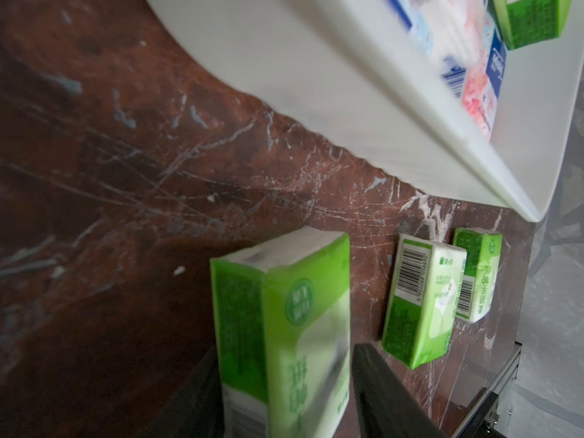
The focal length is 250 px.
Relative to the camera, pixel (399,194) sits at a depth of 16.5 cm.
Relative to the camera, pixel (127,312) sits at a depth of 7.6 cm.
Relative to the camera, pixel (527,255) sits at a depth of 47.9 cm.
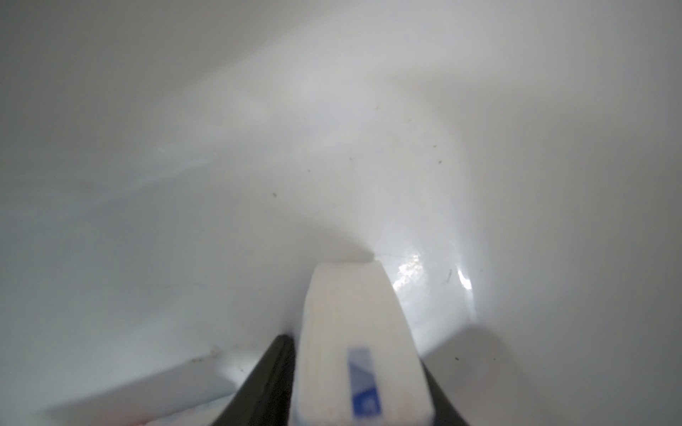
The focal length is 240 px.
Relative to the camera, pixel (162,260) sits at a depth of 8.7 cm.
Relative to the camera, pixel (377,180) sits at a depth of 8.0 cm.
Relative to the camera, pixel (151,291) sits at a depth of 9.0 cm.
